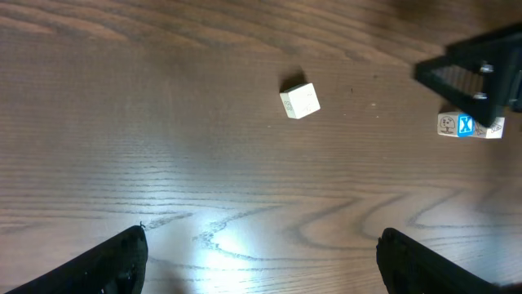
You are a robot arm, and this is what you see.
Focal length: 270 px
Which side of the red-trim block located at (299,100), left or right as the camera sees it, would you poke so that it slides closer to the blue block located at (466,126)?
Left
Which side of the blue block located at (466,126), right or left in the camera view, faces away from the red-trim block located at (299,100)?
Right
